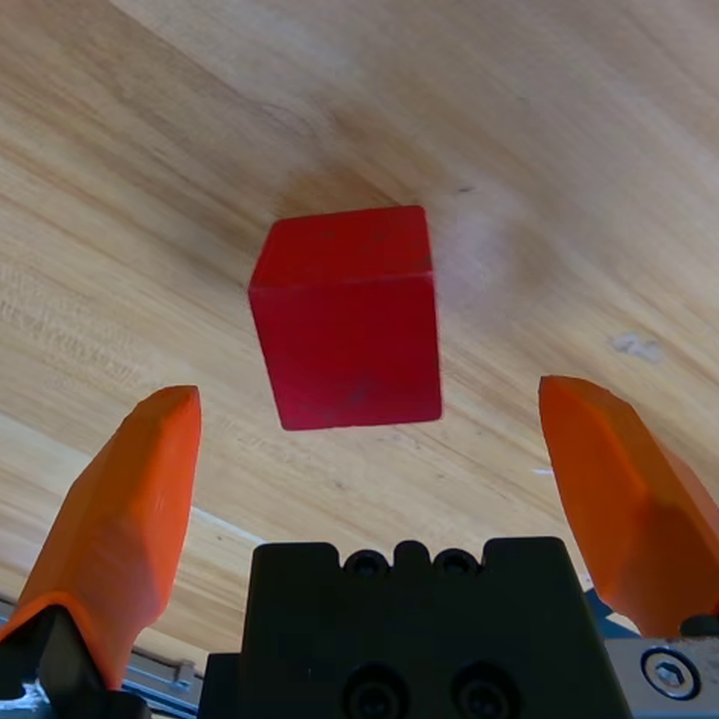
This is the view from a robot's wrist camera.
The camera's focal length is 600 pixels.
the red cube grip opening ... 3.8 centimetres.
the red cube tip-to-tip length ... 5.4 centimetres.
